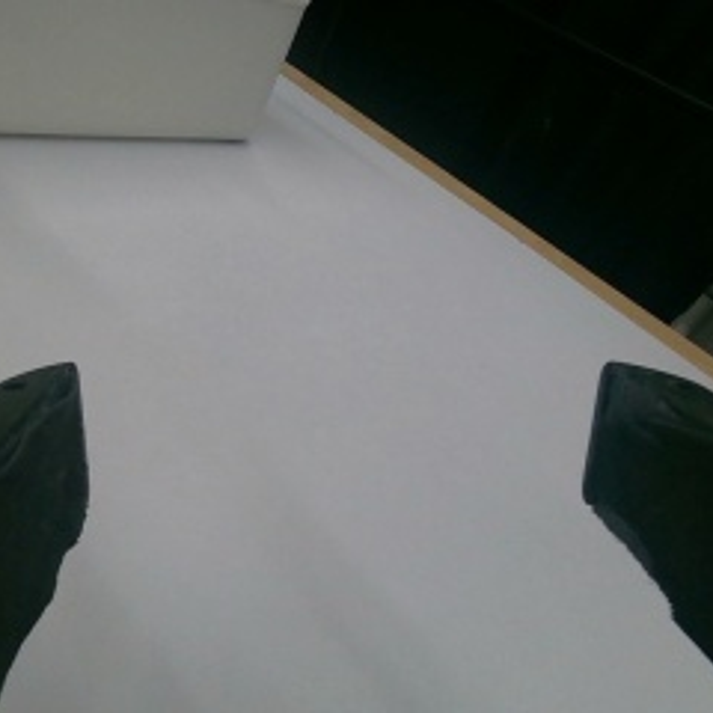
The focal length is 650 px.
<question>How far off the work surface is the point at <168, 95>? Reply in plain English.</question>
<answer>Measured up from the work surface, the point at <168, 95> is at 1.2 inches.</answer>
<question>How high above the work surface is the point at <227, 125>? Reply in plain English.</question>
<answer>Measured up from the work surface, the point at <227, 125> is at 0.6 inches.</answer>
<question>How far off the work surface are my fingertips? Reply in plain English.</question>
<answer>To bring its tips level with the work surface, the hand must descend 3.6 inches.</answer>
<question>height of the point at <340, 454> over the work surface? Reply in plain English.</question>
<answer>Measured up from the work surface, the point at <340, 454> is at 0.0 inches.</answer>
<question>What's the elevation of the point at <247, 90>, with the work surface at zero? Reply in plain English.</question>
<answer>The point at <247, 90> is 1.6 inches above the work surface.</answer>
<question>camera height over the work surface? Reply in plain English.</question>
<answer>The camera is 6.3 inches above the work surface.</answer>
